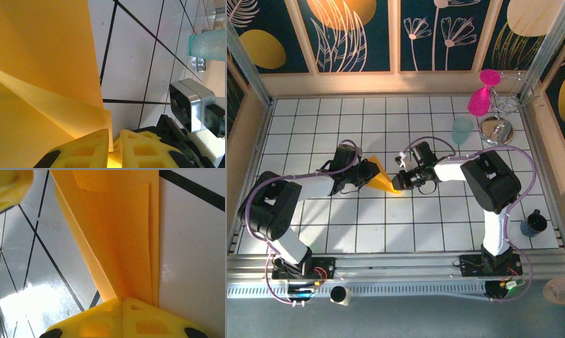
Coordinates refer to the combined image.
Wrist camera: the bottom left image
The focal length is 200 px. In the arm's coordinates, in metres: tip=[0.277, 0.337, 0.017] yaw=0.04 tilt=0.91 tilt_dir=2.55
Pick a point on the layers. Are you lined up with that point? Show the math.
Layers: pixel (108, 190)
Going straight down, the gripper lands at: (131, 304)
Error right in the image ~ -0.007 m
Error up in the image ~ 0.057 m
Image right, in the arm's axes = (cos(yaw), sin(yaw)) = (cos(0.04), sin(0.04)) = (0.999, 0.040)
Image up, in the arm's axes = (-sin(yaw), cos(yaw)) = (-0.040, 0.999)
Move = error right * image right + error up * image up = -0.007 * (0.999, 0.040) + 0.057 * (-0.040, 0.999) = (-0.009, 0.057) m
Target = tip + move = (0.277, 0.337) + (-0.009, 0.057) = (0.268, 0.394) m
Distance to move = sqrt((-0.009)**2 + 0.057**2) = 0.058 m
Lined up (within 0.02 m)? 0.058 >= 0.02, so no
